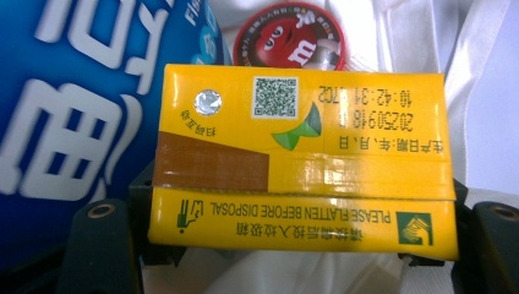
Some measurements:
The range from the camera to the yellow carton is 6.8 centimetres.
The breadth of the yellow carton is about 4.7 centimetres.
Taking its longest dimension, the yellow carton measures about 7.7 centimetres.
